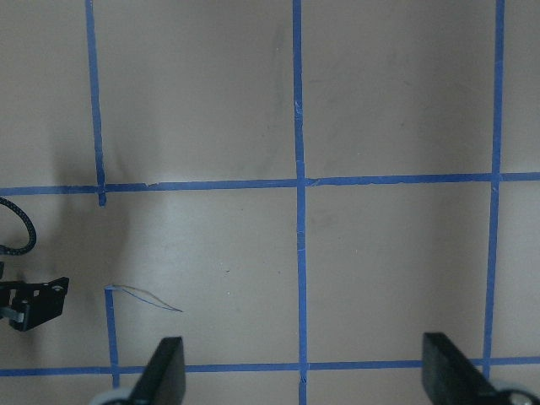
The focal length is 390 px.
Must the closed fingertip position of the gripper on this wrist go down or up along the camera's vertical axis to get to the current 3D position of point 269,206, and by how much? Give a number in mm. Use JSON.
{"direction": "up", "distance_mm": 52}

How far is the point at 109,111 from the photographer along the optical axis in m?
0.47

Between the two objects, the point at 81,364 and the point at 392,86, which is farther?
the point at 81,364

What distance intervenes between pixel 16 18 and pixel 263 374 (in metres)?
0.54

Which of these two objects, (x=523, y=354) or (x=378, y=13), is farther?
(x=523, y=354)

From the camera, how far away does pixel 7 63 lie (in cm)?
46.4

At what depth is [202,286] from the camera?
1.635 ft

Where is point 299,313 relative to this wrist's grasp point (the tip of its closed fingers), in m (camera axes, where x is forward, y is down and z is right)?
(0.343, 0.086, 0.021)

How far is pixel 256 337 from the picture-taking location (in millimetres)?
507

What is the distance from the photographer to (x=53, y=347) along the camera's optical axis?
0.51 meters

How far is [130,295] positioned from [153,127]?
0.21 m

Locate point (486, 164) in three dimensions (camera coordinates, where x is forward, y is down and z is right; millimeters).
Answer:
(479, -43, 260)

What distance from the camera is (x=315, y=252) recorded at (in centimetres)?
49.3

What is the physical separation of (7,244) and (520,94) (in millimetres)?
661

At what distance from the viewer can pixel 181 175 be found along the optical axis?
0.48 m

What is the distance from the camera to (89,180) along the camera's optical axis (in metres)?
0.48

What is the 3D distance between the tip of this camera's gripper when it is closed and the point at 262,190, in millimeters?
332

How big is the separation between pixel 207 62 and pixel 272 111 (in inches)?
3.81

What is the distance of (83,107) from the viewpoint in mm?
471

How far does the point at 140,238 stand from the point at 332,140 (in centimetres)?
26.8

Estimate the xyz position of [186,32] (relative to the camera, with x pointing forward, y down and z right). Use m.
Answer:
(0.460, -0.198, -0.105)

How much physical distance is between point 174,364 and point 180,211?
0.37m

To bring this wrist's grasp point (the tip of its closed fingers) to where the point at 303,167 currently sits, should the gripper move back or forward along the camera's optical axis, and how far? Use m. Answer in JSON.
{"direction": "forward", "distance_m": 0.320}

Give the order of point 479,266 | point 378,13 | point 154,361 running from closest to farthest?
point 154,361 → point 378,13 → point 479,266

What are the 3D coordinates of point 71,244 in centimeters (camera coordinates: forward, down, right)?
(49.1, 5.6, -25.7)

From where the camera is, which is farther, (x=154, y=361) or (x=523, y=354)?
(x=523, y=354)

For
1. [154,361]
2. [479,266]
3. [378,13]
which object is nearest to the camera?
[154,361]
